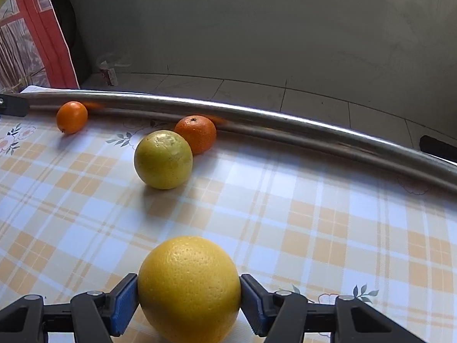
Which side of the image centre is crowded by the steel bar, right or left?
right
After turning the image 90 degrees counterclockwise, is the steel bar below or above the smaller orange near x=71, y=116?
above
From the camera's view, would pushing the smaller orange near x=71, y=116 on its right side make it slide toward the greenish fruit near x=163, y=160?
no
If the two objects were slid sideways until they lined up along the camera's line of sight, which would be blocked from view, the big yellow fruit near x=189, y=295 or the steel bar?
the steel bar
